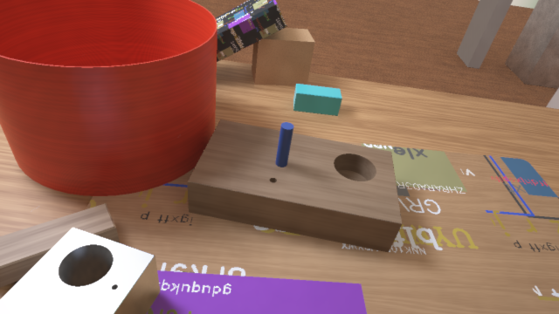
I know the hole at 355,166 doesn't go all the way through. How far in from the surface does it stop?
0.9 inches.
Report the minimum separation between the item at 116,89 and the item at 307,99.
4.7 inches.
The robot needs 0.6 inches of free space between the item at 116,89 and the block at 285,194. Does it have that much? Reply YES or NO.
NO.
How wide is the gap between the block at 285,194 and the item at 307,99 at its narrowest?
4.6 inches.
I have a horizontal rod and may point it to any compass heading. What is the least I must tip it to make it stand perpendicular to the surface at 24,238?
90°.
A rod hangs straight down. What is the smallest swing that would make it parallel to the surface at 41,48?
0°.
